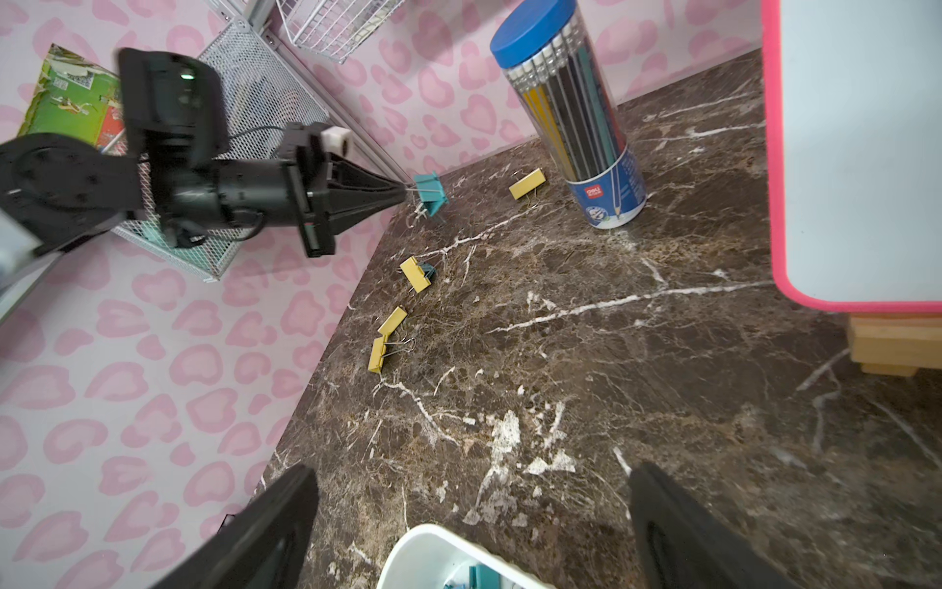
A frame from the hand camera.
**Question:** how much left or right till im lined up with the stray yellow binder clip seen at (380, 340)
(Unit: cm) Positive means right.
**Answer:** -13.9

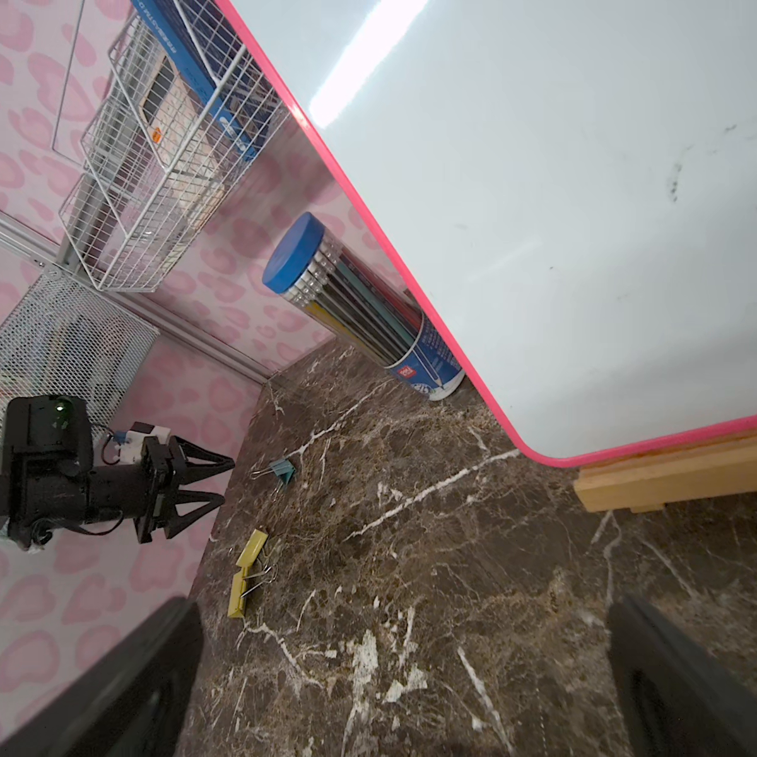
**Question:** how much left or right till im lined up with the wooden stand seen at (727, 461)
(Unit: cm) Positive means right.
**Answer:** 14.3

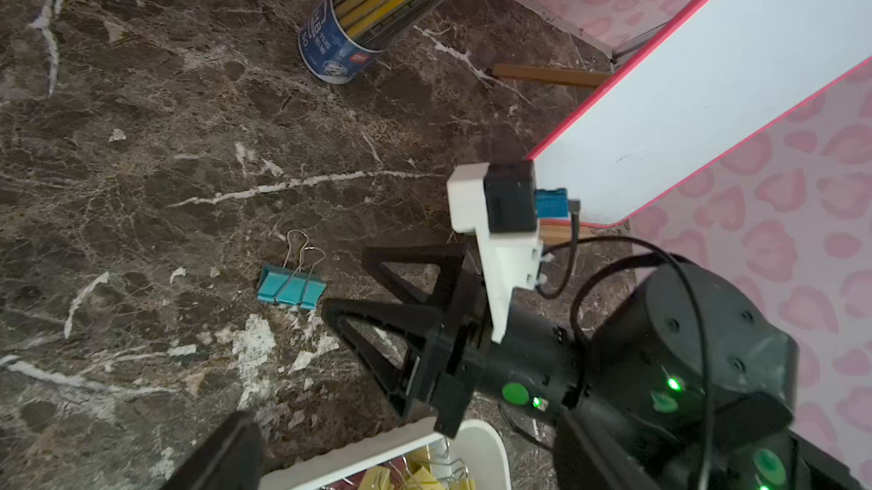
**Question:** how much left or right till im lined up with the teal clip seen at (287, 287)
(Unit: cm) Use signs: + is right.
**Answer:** -10.1

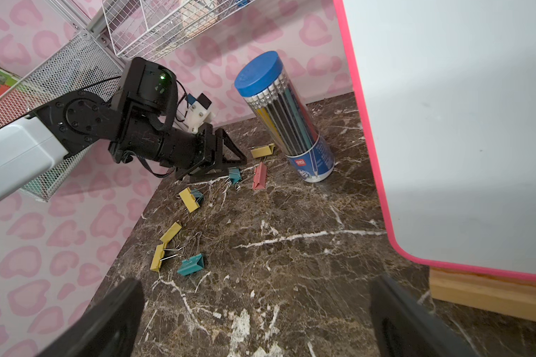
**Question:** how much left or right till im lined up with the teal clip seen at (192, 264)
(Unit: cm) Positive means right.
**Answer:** -11.4

